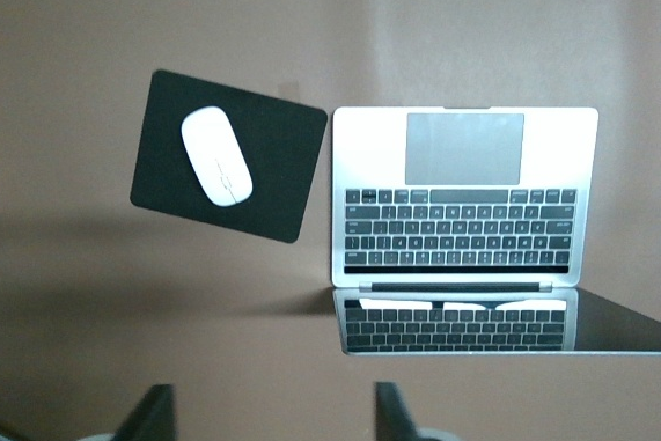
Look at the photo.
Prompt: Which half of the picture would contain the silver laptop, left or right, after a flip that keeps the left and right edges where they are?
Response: Right

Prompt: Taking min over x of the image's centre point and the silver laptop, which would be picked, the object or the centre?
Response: The centre

